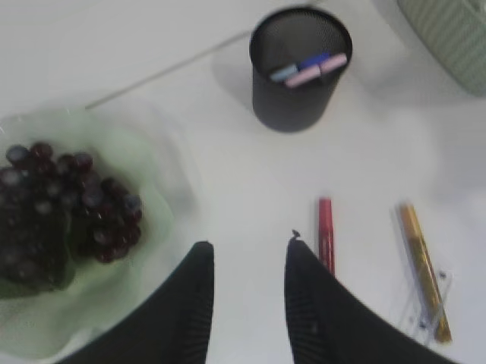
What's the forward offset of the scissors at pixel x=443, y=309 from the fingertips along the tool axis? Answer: 16.3cm
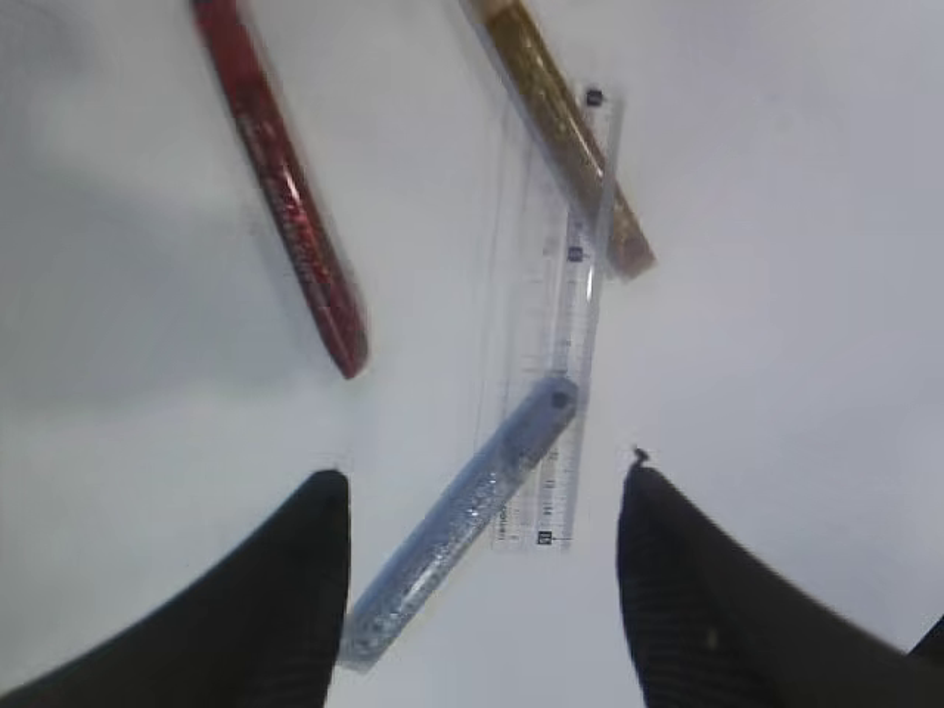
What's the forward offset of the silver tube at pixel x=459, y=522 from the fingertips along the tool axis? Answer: 11.5cm
